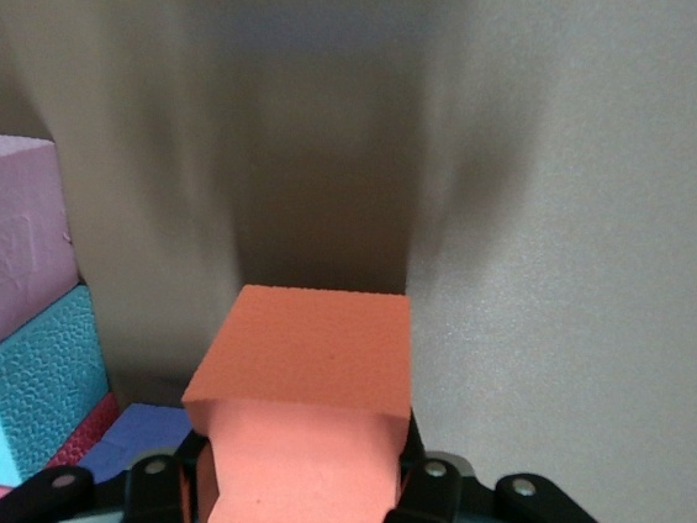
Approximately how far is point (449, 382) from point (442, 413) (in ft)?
0.05

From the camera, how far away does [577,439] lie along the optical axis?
0.19 meters

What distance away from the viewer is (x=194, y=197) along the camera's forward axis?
0.18 metres

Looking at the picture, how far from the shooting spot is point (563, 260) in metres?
0.16

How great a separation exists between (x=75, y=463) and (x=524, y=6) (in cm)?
24.5

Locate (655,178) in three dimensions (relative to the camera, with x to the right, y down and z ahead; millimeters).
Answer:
(95, -26, 149)

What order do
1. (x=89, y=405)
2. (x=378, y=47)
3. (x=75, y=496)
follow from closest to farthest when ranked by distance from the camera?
(x=75, y=496) < (x=378, y=47) < (x=89, y=405)

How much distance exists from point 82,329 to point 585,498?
0.751ft

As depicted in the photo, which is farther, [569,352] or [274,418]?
[569,352]

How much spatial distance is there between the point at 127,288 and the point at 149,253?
0.02 meters

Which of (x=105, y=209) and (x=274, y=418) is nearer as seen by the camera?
(x=274, y=418)

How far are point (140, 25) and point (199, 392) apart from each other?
0.403 feet

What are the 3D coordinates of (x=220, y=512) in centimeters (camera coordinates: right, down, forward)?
(-3.7, 7.2, 13.6)

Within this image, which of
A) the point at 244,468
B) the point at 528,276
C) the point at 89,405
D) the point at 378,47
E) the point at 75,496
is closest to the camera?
the point at 75,496

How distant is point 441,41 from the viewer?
5.66 inches

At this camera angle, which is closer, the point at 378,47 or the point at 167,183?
the point at 378,47

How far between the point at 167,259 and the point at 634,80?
6.84 inches

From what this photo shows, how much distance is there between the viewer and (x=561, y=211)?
158mm

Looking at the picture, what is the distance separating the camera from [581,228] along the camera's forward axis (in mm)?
159

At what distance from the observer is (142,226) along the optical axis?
0.19 metres

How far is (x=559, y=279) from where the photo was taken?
0.17 metres

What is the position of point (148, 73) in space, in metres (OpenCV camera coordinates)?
(-0.069, -0.065, 0.163)

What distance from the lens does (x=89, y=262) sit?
201mm
